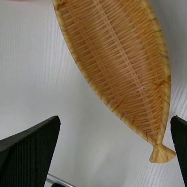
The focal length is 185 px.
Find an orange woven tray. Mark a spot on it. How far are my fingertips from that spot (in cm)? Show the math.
Where the fingertips would meet: at (114, 119), depth ≈ 14.9 cm
Orange woven tray: at (114, 50), depth ≈ 23.0 cm
Ahead = object depth - fingertip depth = 23.0 - 14.9 = 8.1 cm
Right of the fingertips ≈ -0.1 cm
Down from the fingertips ≈ -7.5 cm
Distance = √(ahead² + right² + down²) = √(8.1² + (-0.1)² + (-7.5)²) = 11.0 cm
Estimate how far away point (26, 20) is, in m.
0.262
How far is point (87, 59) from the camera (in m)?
0.230
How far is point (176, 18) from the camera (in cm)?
20.5
